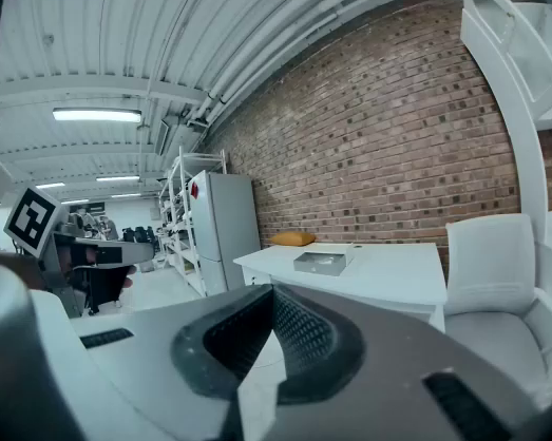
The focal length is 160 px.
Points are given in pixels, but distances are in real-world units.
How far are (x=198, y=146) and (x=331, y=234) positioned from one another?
2.899 m

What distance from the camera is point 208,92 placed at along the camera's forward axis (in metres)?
1.813

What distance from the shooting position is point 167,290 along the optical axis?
2.316 metres

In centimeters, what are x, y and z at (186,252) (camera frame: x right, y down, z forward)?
(-136.1, 50.7, 222.3)

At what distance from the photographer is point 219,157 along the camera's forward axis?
2.079 m

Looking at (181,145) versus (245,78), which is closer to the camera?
(245,78)

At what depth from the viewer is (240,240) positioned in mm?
1594

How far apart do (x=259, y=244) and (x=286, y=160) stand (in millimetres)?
943

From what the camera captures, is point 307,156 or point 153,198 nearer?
point 307,156

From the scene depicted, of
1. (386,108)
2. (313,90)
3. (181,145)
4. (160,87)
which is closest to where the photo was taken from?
(386,108)

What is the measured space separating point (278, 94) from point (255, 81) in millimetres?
460

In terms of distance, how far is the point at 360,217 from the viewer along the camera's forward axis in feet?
3.497

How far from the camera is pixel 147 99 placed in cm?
136.8

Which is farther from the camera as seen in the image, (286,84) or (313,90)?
(286,84)

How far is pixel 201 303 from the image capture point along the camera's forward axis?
3.07 inches

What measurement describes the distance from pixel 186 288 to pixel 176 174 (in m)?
1.883

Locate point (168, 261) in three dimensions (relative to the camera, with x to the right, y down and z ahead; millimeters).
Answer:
(-2513, 989, 3278)

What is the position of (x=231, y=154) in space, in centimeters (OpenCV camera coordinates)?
(-61.9, -92.1, 207.1)

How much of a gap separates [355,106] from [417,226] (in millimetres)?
915

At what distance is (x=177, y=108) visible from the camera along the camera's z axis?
1980mm

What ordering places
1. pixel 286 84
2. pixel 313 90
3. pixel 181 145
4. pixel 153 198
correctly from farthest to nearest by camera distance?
pixel 153 198 > pixel 181 145 > pixel 286 84 > pixel 313 90

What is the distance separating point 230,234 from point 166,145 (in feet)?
8.620

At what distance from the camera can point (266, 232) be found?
179.3 cm
